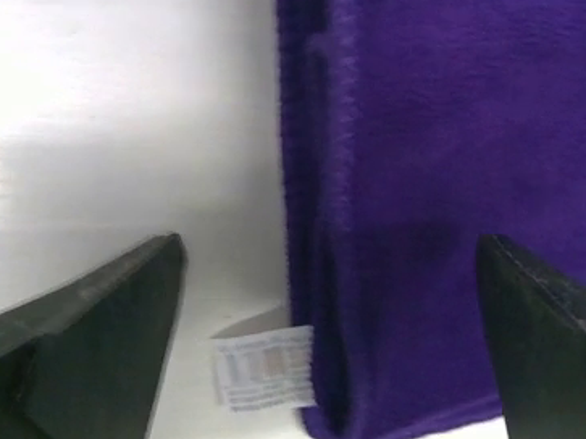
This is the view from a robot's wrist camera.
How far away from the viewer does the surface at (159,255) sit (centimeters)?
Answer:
13.9 centimeters
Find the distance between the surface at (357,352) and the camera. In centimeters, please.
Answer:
15.5 centimeters
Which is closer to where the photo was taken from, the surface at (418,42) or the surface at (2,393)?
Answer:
the surface at (2,393)
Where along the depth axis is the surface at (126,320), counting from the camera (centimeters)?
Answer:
12.0 centimeters
